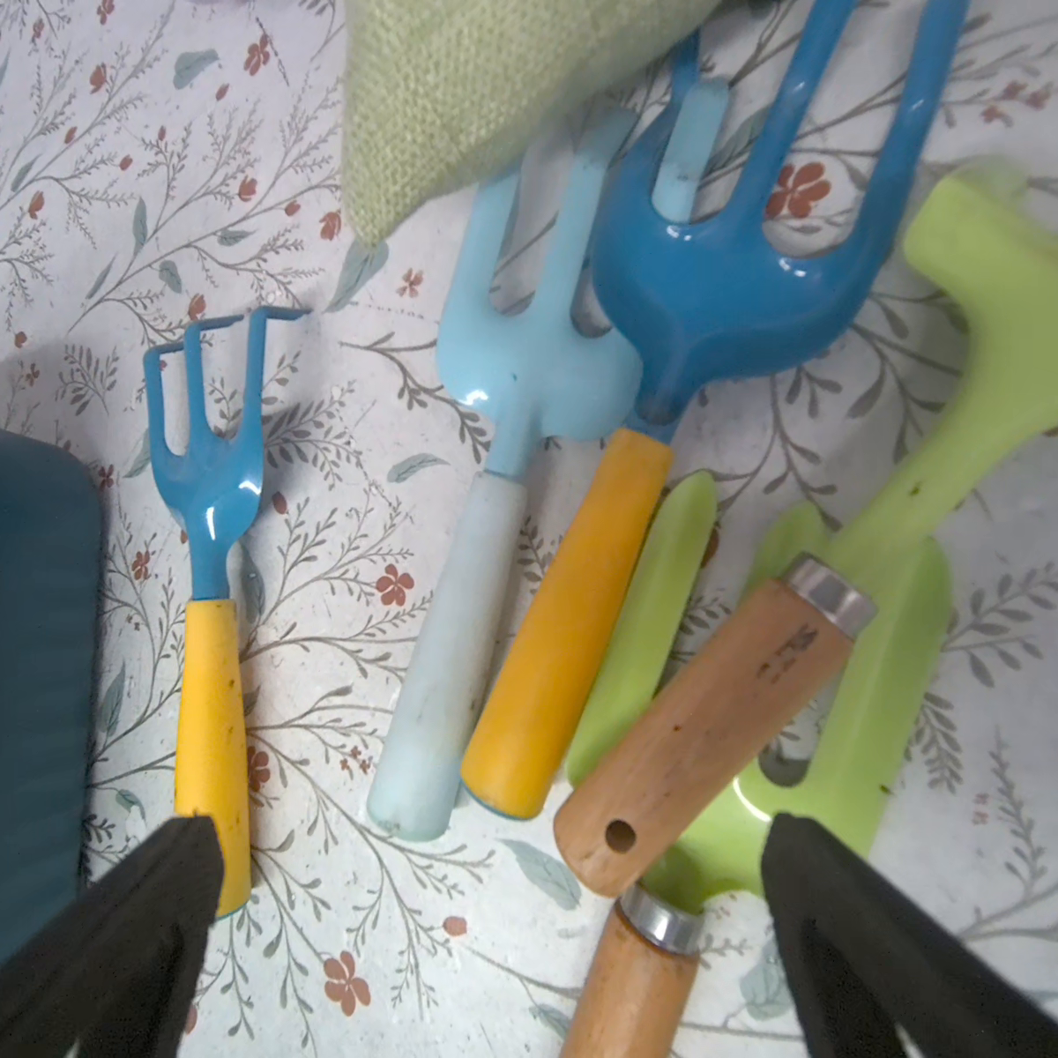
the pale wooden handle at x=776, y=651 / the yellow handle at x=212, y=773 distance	18.7 centimetres
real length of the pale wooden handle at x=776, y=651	7.9 centimetres
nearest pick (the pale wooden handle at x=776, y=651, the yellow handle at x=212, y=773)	The pale wooden handle
